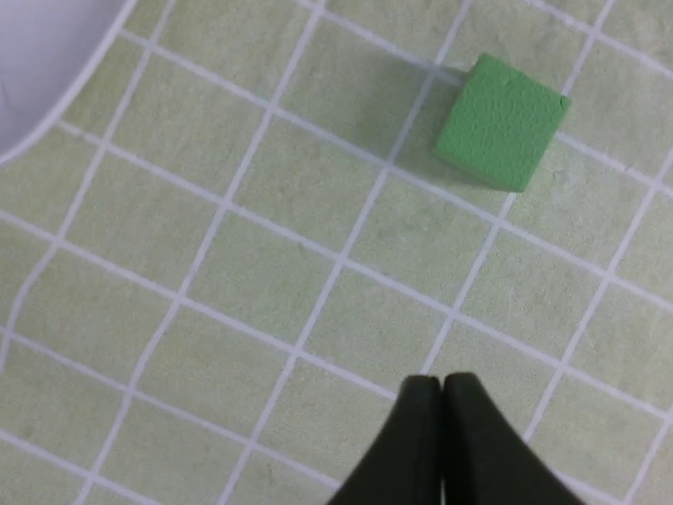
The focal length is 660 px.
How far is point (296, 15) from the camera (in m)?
0.253
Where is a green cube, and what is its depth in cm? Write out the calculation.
Position in the image: (502, 122)
Endpoints: (454, 101), (546, 150)
Size in the image = sqrt((546 - 454)^2 + (150 - 101)^2) = 104 px
Actual size ≈ 3.5 cm
Distance from the camera = focal length * actual size / size in the image = 660 * 3.5 / 104 = 22.2 cm
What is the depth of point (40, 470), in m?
0.261
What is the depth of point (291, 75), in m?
0.255
